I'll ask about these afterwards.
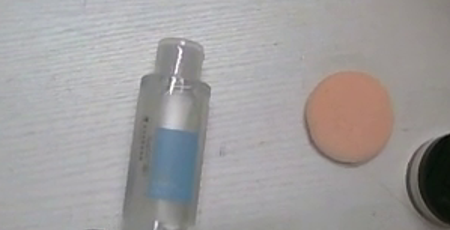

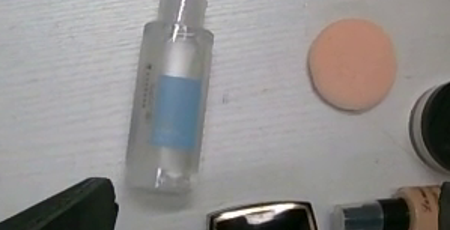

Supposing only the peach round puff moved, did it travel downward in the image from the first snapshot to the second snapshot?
no
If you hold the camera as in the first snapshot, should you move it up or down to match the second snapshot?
down
